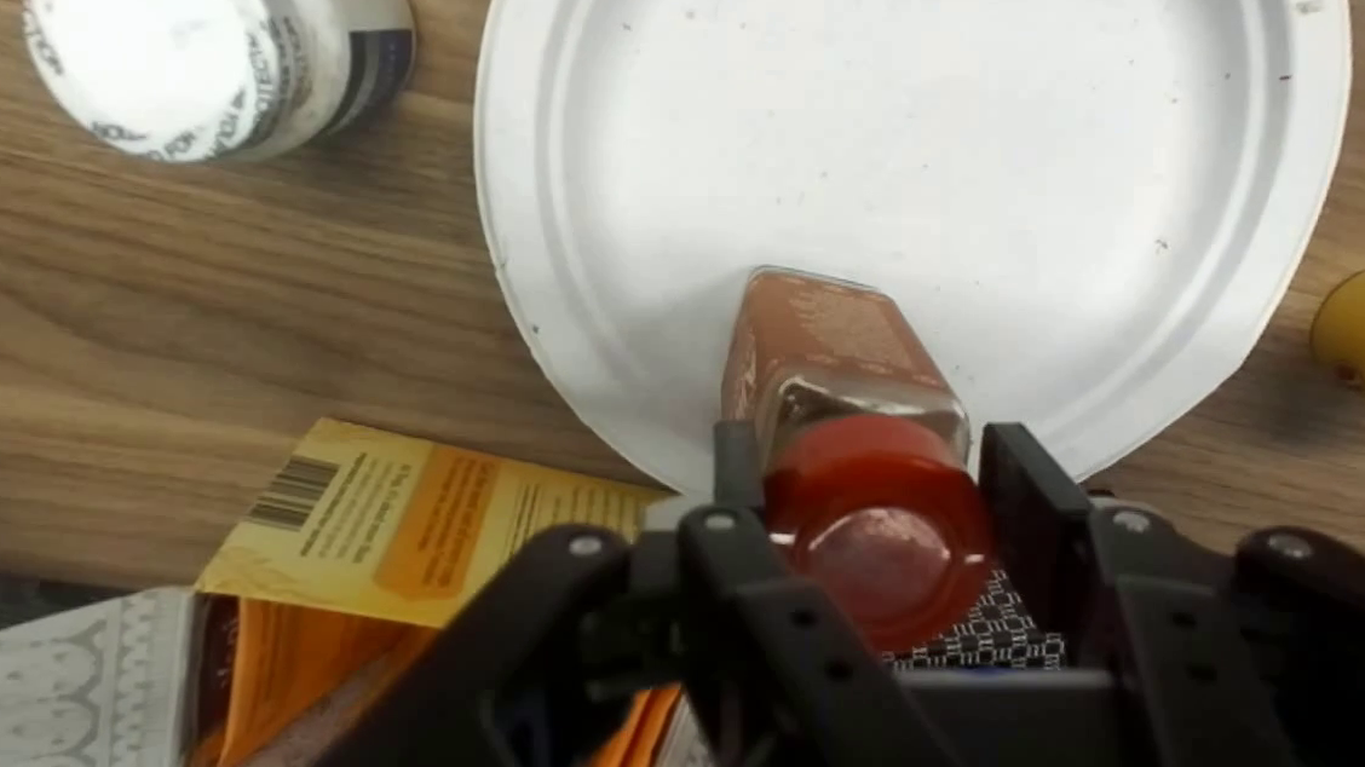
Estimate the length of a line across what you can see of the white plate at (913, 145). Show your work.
Physical size ~ 22.1 cm
Edges: (479, 206), (1323, 206)
Size in pixels = 1323 - 479 = 844 px
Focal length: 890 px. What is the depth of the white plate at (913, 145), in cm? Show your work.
Distance = focal length * physical size / size in pixels = 890 * 22.1 / 844 = 23.3 cm
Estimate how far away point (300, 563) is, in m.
0.20
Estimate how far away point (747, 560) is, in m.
0.12
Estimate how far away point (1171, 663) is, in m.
0.09
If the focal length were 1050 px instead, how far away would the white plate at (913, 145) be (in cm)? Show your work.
Distance = focal length * physical size / size in pixels = 1050 * 22.1 / 844 = 27.5 cm
